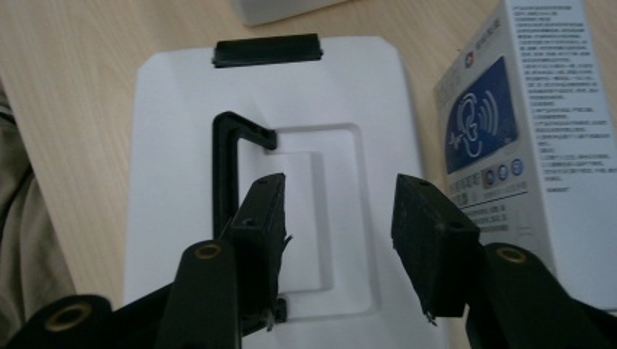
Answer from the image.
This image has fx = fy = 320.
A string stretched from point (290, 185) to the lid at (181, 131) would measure 7.4 centimetres.
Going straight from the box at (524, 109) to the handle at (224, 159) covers 13.1 centimetres.
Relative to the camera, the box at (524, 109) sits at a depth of 13.1 centimetres.
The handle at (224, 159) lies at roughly 14.6 centimetres from the camera.
